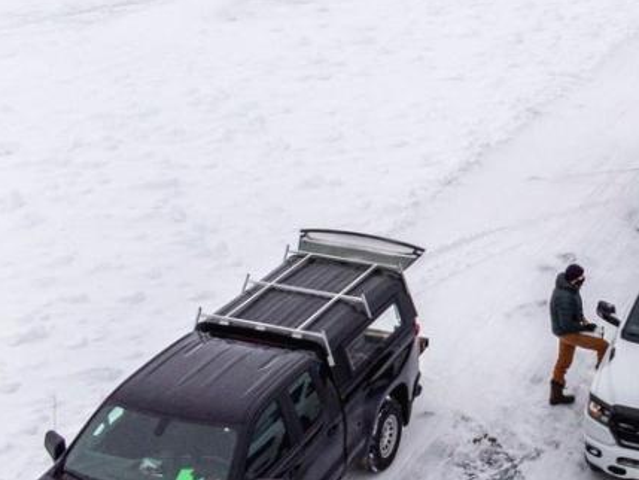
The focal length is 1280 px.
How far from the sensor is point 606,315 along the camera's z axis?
12.2 m

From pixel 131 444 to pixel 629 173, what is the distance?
36.8 ft

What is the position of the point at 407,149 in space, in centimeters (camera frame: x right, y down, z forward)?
(140, -144, 2036)

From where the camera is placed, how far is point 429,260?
16.7 m

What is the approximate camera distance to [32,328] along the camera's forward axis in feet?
49.7

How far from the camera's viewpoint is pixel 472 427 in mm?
12810

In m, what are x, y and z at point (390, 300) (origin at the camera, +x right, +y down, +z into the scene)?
(0.69, 0.59, 12.39)

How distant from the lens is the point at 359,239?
43.5ft

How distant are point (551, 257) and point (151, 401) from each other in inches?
299

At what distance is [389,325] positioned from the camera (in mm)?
12353

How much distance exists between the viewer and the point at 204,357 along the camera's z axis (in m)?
11.1

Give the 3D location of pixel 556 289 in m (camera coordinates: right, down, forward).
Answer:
(2.39, 0.50, 12.75)

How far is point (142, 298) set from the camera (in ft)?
52.0

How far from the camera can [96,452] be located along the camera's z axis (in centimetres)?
1026
